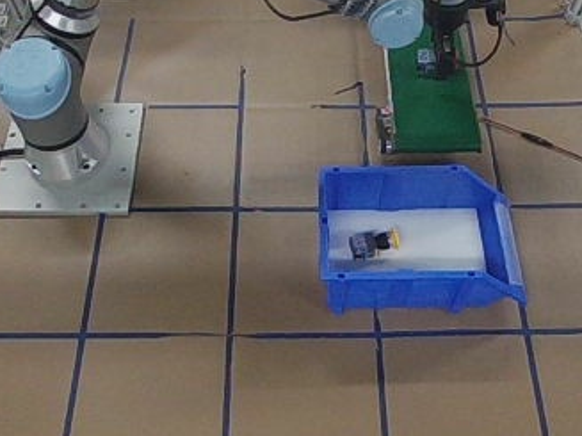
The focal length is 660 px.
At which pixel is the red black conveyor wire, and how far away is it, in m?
(538, 139), 1.241 m
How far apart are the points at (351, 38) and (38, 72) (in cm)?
65.4
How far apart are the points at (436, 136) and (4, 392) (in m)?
0.833
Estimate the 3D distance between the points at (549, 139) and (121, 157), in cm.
80.8
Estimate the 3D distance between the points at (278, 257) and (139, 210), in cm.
26.9
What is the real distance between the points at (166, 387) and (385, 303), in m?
0.373
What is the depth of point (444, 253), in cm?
109.8
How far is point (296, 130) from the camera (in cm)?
126.5
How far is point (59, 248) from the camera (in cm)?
114.7
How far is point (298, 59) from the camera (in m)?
1.355
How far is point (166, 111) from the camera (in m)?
1.296
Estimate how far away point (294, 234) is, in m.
1.154
